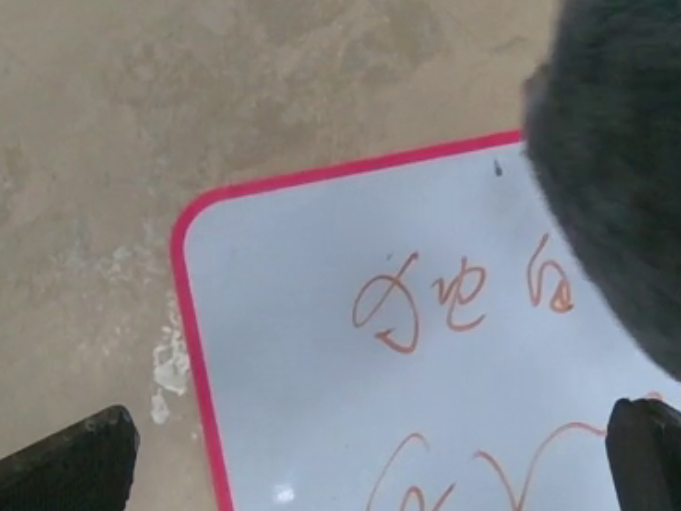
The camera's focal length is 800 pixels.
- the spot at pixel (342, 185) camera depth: 344 millimetres.
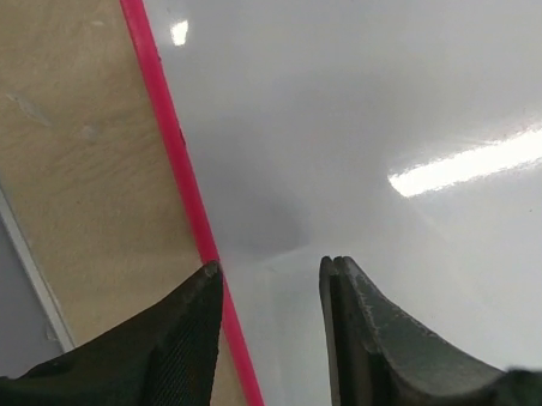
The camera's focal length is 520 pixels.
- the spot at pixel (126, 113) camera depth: 152 millimetres.
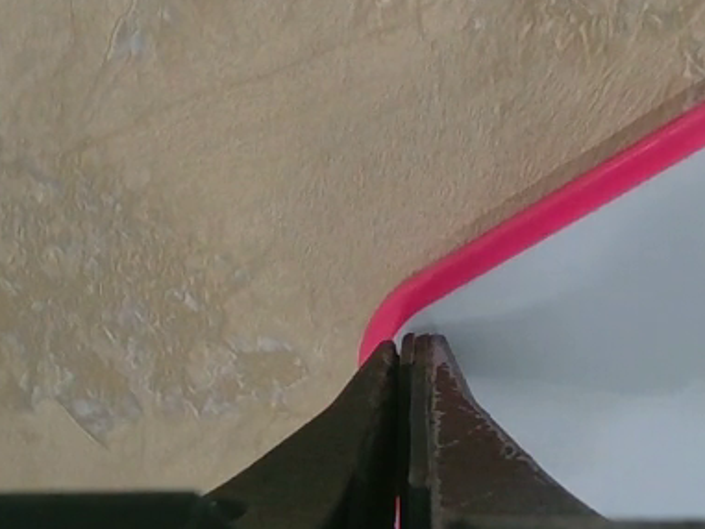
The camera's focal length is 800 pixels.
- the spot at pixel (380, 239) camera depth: 153 millimetres.
